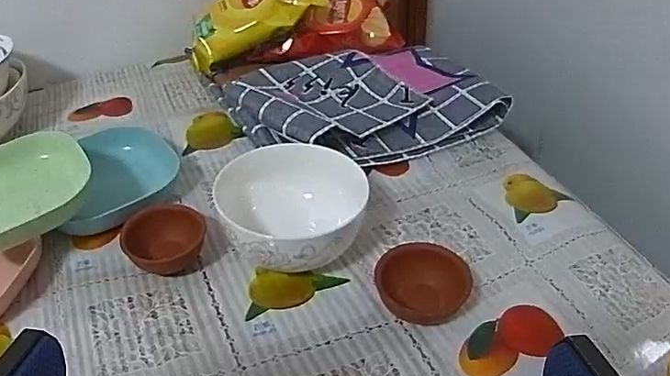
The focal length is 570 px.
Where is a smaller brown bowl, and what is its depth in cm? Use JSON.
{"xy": [423, 280], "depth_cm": 41.7}
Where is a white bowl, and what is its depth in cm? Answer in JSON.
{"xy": [291, 201], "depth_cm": 47.7}
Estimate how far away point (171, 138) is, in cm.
60.2
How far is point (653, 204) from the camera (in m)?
0.54
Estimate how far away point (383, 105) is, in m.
0.59
